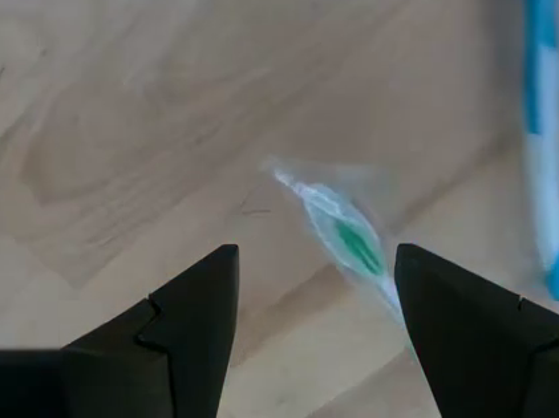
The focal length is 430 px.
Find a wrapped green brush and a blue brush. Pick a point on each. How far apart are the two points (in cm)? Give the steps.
Wrapped green brush: at (345, 238), depth ≈ 13.2 cm
Blue brush: at (545, 113), depth ≈ 11.4 cm
Gap in the image plane ≈ 6.2 cm
Depth gap = 13.2 − 11.4 = 1.8 cm
Distance = √(gap in the image plane² + depth gap²) = √(6.2² + 1.8²) = 6.5 cm
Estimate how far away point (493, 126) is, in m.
0.118
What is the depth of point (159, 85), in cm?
11.4
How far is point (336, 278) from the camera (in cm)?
13.8
